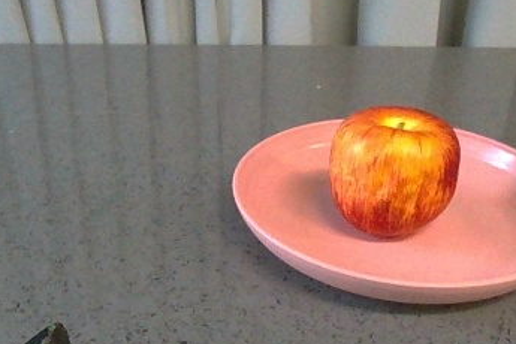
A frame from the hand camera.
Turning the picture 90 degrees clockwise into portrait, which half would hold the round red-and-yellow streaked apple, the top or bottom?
Bottom
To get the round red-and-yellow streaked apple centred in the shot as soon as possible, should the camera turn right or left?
Right
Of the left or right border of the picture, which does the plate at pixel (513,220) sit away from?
Left
